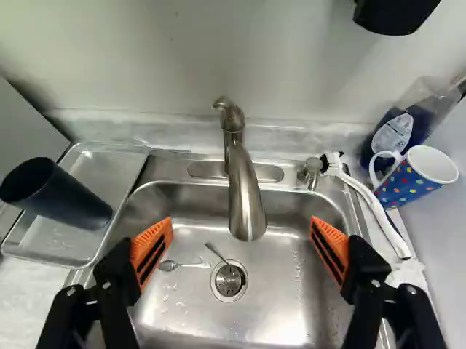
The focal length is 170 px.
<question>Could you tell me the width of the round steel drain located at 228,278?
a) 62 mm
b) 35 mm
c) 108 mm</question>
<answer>c</answer>
